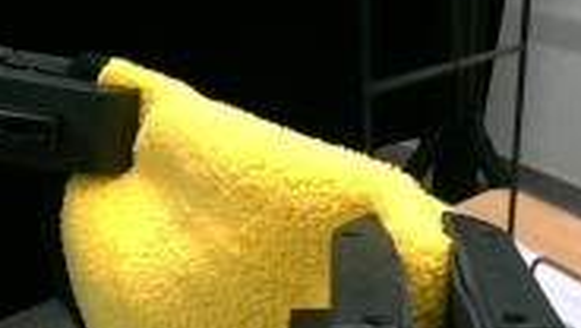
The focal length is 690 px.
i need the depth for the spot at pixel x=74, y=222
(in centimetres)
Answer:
18.7
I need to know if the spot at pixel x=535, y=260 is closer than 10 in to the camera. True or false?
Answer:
False.
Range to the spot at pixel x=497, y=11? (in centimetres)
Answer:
152.5
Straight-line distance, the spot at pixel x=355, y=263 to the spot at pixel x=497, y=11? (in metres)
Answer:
1.544
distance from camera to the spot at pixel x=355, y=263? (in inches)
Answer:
3.6
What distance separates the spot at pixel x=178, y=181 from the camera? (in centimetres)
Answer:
16.8
